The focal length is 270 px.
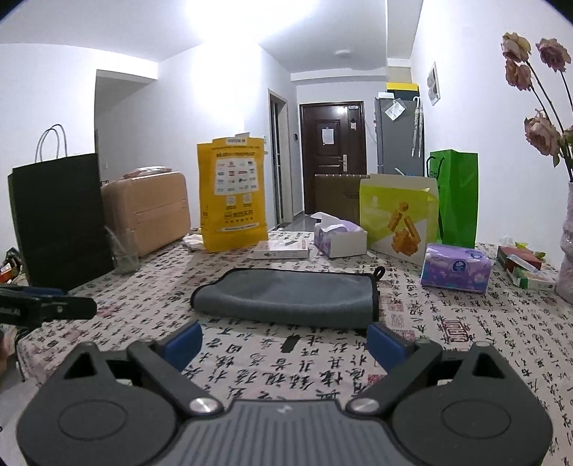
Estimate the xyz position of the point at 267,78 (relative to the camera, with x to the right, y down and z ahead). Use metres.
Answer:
(-0.266, -2.232, 3.500)

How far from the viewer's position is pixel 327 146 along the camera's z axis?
15.920ft

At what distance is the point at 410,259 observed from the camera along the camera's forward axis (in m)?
0.589

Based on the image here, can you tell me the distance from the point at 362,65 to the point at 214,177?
4.380 meters

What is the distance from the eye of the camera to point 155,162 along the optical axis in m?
3.359

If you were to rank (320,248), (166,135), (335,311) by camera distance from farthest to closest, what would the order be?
1. (166,135)
2. (320,248)
3. (335,311)

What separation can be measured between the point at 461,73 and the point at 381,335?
5.977ft

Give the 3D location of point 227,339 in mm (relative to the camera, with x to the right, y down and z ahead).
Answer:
(-81, 145, 350)

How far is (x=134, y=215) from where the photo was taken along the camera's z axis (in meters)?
0.676

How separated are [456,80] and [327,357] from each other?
1.895 m

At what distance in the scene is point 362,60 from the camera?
3.637 m

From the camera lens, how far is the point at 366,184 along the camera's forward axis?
67.7 centimetres

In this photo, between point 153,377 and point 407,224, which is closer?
point 153,377

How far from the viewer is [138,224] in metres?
0.688

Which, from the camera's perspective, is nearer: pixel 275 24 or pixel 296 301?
pixel 296 301

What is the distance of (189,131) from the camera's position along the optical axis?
3.107 metres

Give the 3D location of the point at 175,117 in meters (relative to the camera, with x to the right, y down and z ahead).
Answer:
(-1.420, -1.523, 3.125)

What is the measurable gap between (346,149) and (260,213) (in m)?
4.413

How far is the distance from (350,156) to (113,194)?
4613mm

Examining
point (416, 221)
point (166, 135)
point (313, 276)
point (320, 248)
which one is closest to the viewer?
point (313, 276)

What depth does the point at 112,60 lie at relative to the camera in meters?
2.318

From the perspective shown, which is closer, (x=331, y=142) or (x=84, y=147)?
(x=84, y=147)

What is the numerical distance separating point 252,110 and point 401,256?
305.6 cm
